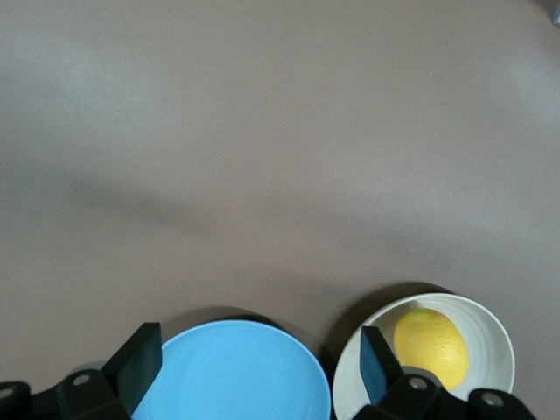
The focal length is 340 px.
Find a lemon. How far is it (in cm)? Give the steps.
Position in the image: (429, 346)
Edge pixels: (421, 367), (448, 319)
Apparent span = sqrt((448 - 421)^2 + (367 - 319)^2) = 55 px
Real span ≈ 5.1 cm
Distance = focal length * real span / apparent span = 340 * 5.1 / 55 = 31.5 cm
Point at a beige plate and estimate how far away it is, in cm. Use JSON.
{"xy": [490, 337], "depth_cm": 35.4}
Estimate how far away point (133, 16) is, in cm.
29.0
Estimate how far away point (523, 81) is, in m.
0.33
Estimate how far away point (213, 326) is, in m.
0.33
